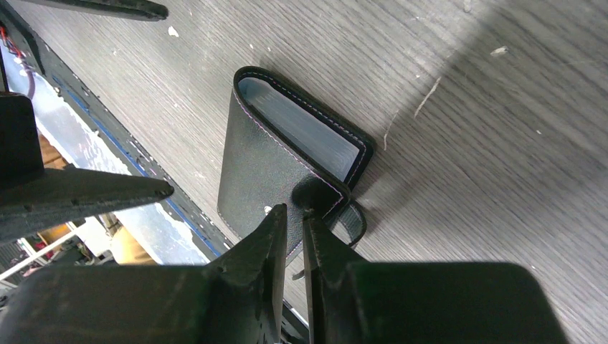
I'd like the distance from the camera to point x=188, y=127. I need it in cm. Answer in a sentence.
The distance between the lens and point x=188, y=127 is 24.0 cm.
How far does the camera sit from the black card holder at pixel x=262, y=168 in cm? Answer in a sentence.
The image puts the black card holder at pixel x=262, y=168 at a depth of 15.2 cm.
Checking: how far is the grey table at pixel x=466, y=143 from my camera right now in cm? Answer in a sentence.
The scene depth at the grey table at pixel x=466, y=143 is 10.5 cm.
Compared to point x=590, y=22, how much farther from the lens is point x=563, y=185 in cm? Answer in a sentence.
The depth of point x=563, y=185 exceeds that of point x=590, y=22 by 2.2 cm.
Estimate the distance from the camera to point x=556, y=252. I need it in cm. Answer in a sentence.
The range from the camera to point x=556, y=252 is 10.5 cm.
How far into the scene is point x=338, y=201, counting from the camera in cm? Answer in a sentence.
The distance between the camera and point x=338, y=201 comes out to 12.9 cm.
